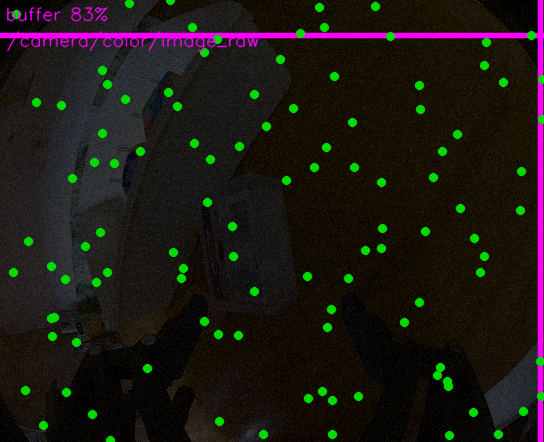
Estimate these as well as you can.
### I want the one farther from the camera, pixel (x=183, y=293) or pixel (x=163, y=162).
Pixel (x=183, y=293)

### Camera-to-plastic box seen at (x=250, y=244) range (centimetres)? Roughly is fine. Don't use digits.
Twelve centimetres

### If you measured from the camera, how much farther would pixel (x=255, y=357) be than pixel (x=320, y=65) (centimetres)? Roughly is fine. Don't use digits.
Five centimetres

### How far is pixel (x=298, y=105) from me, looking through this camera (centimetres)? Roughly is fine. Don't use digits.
Thirteen centimetres

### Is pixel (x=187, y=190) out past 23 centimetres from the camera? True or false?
False

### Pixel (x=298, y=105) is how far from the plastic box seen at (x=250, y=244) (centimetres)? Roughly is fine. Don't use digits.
Eleven centimetres

